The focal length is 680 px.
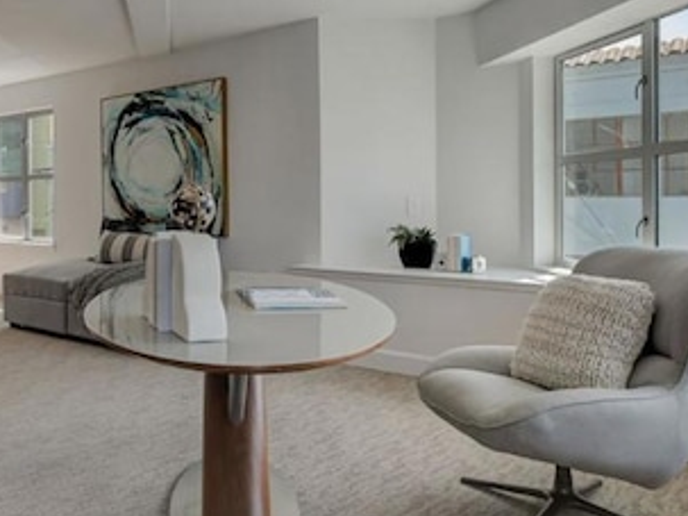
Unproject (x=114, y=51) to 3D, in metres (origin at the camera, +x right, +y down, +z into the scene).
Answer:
(-1.94, -1.75, 5.41)

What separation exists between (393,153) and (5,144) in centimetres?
469

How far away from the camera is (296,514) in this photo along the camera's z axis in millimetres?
2349

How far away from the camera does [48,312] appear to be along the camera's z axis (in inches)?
199

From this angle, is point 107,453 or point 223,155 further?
point 223,155

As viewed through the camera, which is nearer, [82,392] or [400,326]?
[82,392]

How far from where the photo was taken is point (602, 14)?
3632mm

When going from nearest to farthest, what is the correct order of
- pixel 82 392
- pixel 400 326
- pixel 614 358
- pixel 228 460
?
1. pixel 228 460
2. pixel 614 358
3. pixel 82 392
4. pixel 400 326

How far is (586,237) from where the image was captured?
14.6 ft

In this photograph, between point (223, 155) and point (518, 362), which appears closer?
point (518, 362)

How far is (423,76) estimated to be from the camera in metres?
4.86

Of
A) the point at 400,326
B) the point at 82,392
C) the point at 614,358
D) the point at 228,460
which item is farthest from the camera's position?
the point at 400,326

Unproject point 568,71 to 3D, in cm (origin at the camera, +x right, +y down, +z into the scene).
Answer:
(134, -116, 454)

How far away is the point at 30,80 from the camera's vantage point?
6.48m

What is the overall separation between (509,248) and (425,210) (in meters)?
0.60

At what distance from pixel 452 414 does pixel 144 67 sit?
451 centimetres

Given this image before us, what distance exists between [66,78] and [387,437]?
4882mm

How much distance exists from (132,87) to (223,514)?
4664mm

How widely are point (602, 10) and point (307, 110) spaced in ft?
6.21

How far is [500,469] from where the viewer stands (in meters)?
2.98

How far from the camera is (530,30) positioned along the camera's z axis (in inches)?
163

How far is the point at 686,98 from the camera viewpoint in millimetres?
3689

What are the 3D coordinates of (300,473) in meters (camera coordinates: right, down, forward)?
(-0.19, 0.85, 2.75)
